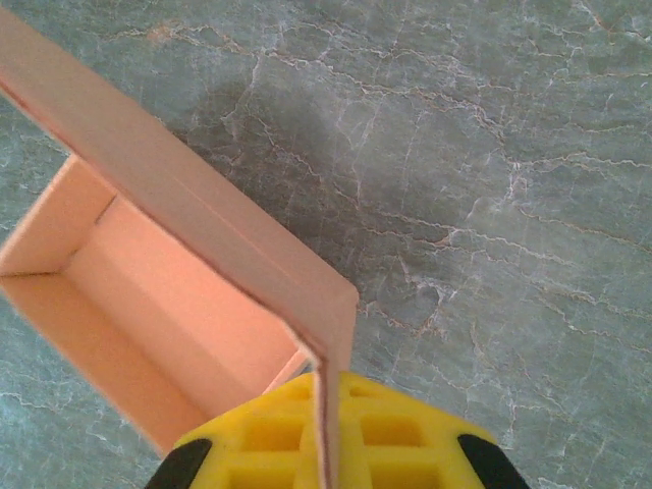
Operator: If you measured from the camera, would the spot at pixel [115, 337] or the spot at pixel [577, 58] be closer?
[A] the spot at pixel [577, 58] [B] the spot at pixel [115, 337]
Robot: A
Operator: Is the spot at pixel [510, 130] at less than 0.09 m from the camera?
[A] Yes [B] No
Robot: B
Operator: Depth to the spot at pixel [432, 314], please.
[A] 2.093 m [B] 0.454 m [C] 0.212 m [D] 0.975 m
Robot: C
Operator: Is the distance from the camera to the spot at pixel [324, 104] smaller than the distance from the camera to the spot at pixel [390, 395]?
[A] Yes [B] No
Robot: B
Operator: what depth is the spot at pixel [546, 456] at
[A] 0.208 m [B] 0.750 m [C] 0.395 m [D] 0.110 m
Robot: A
